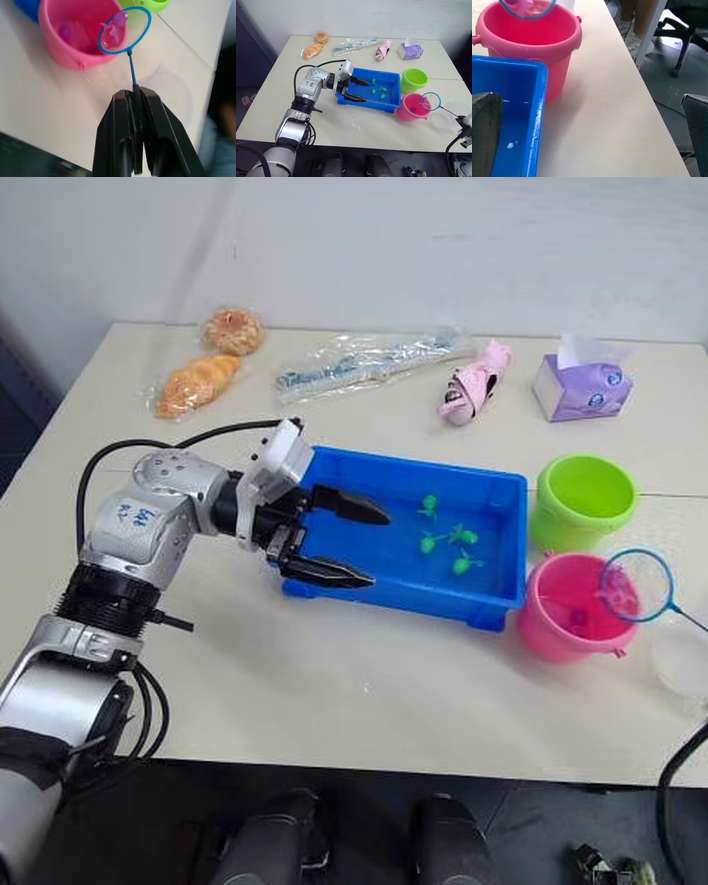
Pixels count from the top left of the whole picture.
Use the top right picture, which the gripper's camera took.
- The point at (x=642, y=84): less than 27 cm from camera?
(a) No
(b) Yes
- a
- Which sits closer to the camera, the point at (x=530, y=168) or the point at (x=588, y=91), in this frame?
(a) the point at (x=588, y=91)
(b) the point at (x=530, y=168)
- b
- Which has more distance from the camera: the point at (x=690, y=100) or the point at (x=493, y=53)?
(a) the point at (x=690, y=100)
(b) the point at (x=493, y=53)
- b
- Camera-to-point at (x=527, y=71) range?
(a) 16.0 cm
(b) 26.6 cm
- b
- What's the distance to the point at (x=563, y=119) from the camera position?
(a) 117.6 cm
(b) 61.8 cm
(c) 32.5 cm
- c
